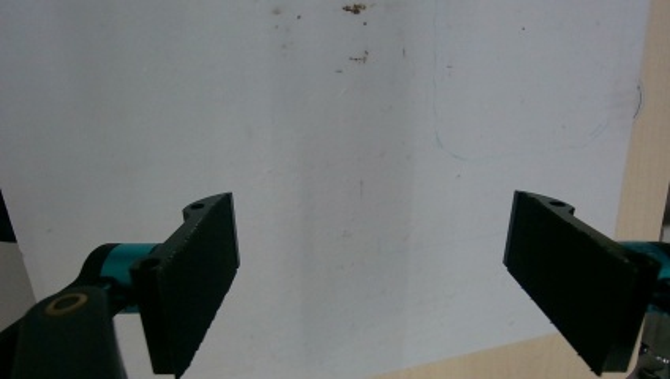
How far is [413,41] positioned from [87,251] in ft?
0.896

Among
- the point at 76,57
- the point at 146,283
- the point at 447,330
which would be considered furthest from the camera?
the point at 447,330

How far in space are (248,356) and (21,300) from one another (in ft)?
0.543

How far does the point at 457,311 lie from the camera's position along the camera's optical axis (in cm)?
32.0

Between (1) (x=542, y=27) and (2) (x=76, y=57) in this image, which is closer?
(2) (x=76, y=57)

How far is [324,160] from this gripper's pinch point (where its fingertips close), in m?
0.147

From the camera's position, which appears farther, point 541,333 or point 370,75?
point 541,333

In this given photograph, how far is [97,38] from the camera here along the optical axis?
205 mm

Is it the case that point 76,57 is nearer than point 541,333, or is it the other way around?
point 76,57

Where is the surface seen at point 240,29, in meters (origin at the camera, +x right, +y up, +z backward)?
(-0.060, 0.105, -0.222)

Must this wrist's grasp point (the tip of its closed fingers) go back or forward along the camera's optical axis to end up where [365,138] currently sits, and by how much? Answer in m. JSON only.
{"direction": "forward", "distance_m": 0.146}

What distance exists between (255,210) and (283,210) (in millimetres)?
21

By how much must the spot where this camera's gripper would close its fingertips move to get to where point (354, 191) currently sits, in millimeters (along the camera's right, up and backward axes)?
(7, 7, -155)

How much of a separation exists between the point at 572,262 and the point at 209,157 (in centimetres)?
21.5

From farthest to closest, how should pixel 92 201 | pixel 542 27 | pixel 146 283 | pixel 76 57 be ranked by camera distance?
1. pixel 542 27
2. pixel 92 201
3. pixel 76 57
4. pixel 146 283

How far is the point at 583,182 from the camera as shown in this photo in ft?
1.046

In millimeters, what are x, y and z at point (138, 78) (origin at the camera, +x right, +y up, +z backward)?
(-123, 71, -215)

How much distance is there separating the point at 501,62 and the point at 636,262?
24.6 centimetres

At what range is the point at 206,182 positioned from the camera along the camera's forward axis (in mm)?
240

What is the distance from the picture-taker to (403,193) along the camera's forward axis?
27.7 cm

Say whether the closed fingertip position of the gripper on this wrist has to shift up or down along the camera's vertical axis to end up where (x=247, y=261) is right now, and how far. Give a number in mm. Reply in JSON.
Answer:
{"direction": "down", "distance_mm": 46}

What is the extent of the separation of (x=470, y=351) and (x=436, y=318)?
0.196 ft

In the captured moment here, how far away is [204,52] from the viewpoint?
22.0 cm

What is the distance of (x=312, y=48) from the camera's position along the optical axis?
0.770 ft

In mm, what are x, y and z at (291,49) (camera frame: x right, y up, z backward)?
(-28, 96, -232)

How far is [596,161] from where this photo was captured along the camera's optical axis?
31.6 centimetres

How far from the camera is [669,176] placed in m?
0.358
